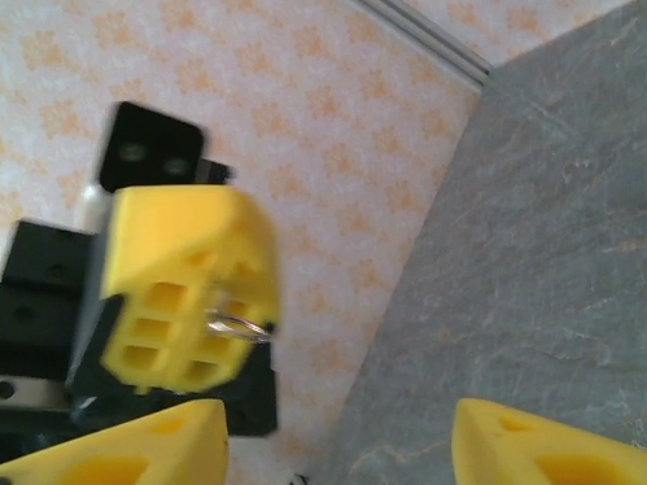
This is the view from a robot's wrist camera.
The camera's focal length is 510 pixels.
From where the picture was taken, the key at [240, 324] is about 14.4 centimeters away.
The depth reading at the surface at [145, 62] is 72.2 centimeters.
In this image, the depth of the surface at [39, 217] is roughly 68.2 centimeters.
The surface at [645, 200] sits 42.2 centimeters from the camera.
